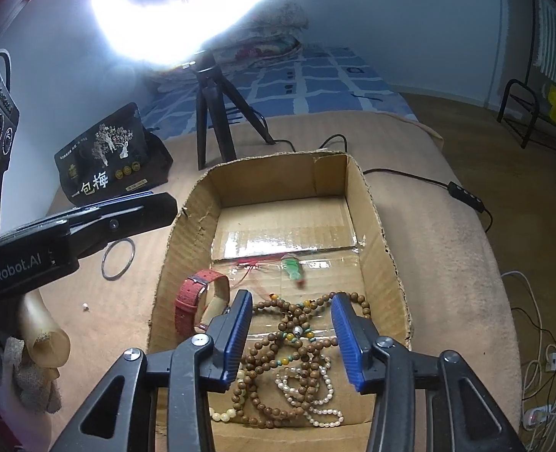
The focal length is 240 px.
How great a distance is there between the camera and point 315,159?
0.243 meters

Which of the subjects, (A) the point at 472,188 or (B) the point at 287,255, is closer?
(B) the point at 287,255

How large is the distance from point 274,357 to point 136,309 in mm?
176

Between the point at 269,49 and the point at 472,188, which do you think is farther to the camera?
the point at 269,49

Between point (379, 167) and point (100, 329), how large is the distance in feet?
1.452

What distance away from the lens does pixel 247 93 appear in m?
0.631

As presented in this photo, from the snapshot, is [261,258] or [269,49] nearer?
[261,258]

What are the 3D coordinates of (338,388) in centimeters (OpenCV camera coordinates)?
(4.6, 12.6, 14.6)

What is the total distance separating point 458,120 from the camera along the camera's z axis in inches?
39.35

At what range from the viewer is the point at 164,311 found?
0.166 m

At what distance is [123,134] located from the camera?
1.011 feet

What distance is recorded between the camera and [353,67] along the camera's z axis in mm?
715

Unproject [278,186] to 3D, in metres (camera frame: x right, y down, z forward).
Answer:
(0.000, -0.046, 0.272)

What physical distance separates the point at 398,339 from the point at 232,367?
0.111 metres

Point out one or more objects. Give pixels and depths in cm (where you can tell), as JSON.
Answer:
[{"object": "wooden beads", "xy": [287, 351], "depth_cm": 17.5}, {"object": "thin metal ring", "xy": [118, 259]}, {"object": "pearl strand", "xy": [329, 391]}, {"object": "tiny white bead", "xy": [84, 306]}, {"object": "red watch", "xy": [189, 301], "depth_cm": 16.0}, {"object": "green pendant", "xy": [293, 269], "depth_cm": 22.5}]

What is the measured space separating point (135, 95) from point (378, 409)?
1234mm

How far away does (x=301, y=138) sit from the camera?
0.379m

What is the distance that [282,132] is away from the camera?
40.0 cm
